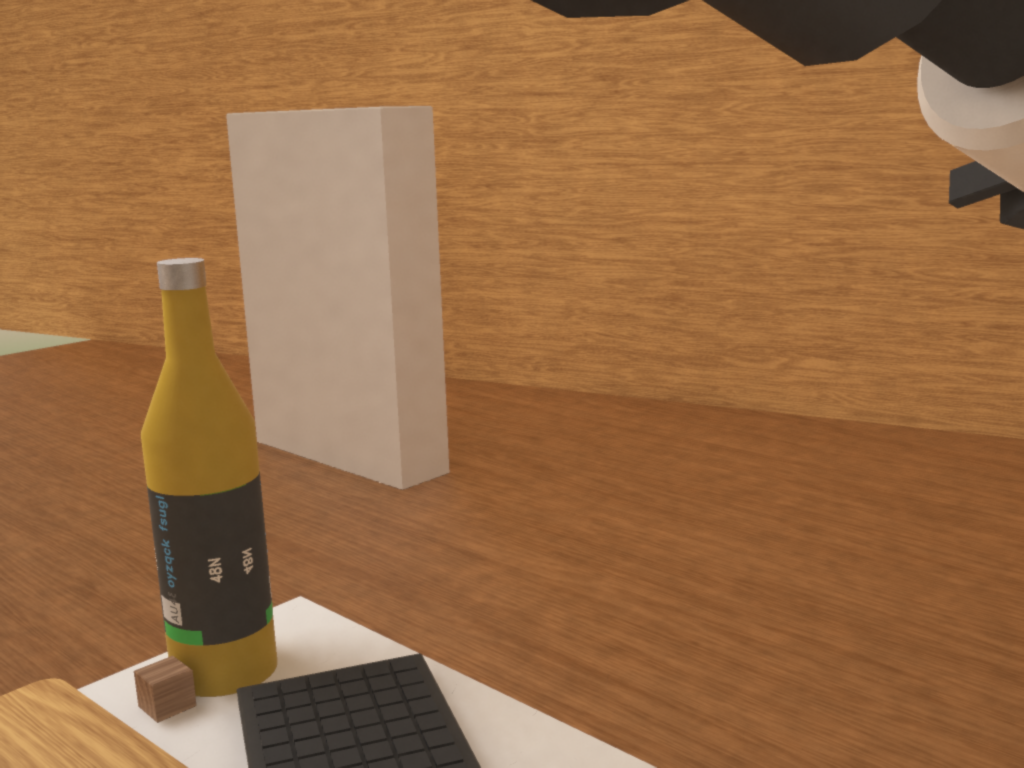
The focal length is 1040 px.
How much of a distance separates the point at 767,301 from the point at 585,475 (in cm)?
97.6

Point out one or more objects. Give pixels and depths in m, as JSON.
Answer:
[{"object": "cube", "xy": [165, 688], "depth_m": 0.694}]

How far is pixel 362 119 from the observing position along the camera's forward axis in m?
2.707

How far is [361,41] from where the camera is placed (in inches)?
157.42

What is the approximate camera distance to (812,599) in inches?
86.36

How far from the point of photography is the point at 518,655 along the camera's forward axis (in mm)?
2001

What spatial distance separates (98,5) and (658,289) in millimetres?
2874

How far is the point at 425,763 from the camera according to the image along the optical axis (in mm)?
610

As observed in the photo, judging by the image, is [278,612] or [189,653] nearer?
[189,653]

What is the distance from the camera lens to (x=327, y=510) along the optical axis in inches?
109.39

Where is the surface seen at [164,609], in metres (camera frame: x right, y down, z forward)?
(-0.243, 0.158, 0.725)

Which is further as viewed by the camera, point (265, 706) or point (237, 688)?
point (237, 688)

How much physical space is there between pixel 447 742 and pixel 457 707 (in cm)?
7.3

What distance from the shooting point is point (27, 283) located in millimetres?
5274

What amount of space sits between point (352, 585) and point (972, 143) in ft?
7.105

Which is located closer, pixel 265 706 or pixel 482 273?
pixel 265 706

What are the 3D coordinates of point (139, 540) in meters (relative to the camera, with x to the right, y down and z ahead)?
(-0.940, 0.395, 2.614)

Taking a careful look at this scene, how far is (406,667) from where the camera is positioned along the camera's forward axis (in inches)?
28.27
